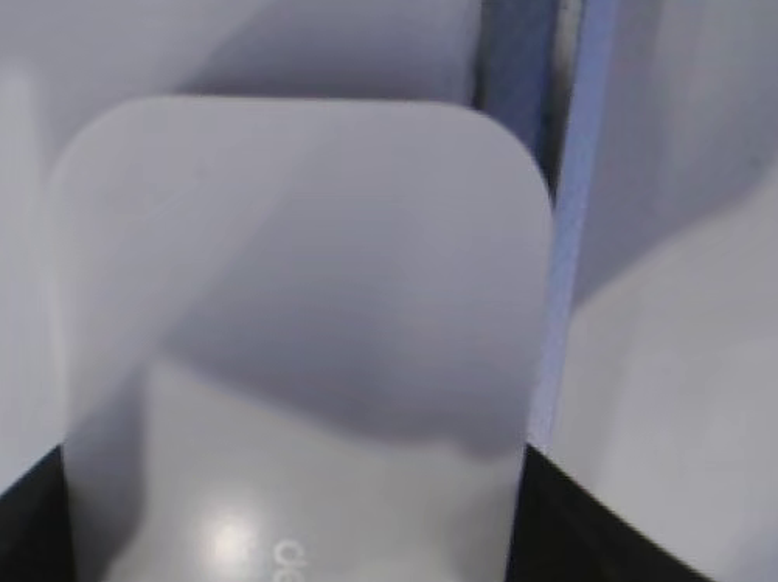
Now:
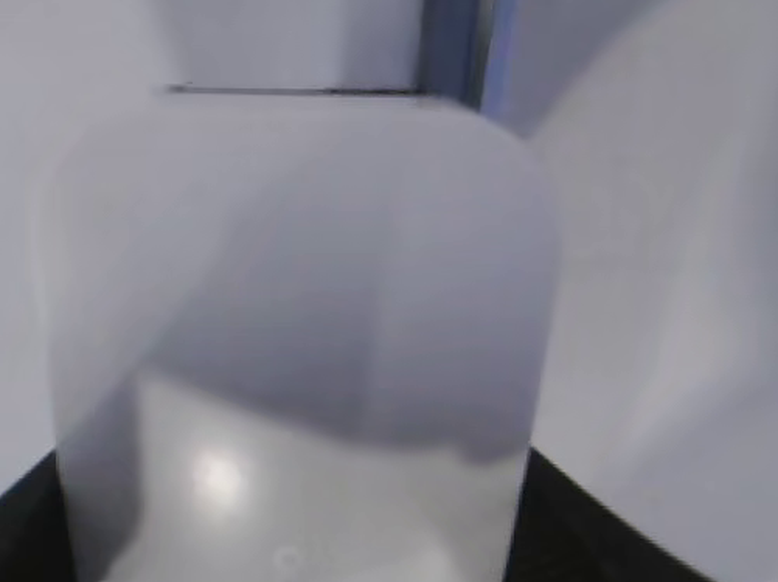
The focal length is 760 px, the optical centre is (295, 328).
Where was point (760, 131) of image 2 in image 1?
out of view
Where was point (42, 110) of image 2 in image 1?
[2, 143]
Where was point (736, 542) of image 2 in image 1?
out of view
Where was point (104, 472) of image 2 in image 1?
moved
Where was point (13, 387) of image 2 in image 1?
out of view
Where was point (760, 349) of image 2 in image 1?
out of view
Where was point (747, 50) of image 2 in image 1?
out of view
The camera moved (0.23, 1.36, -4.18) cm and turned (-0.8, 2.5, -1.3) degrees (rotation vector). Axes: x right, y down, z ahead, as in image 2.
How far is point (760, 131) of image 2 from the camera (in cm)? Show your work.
Same point in image 1: out of view, so can't triangulate
Depth ≈ 16.8 cm
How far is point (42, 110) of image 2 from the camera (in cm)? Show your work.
Same point in image 1: (2, 143)
Lens distortion: small
Corrected for the turn = (2, 143) rotated by (0.8, -2.5, 1.3) degrees = (-33, 121)
Disparity in x = -33 − 42 = -75 px
Pixels from centre = -33 − 295 = -328 px
Depth = (focal length × move right − pixels from centre × move ahead) ÷ disparity = (760 × 0.23 − (-328) × (-4.18)) ÷ (-75) = (174.8 − 1371.04) ÷ (-75) = -1196.24 ÷ (-75) = 15.9 cm
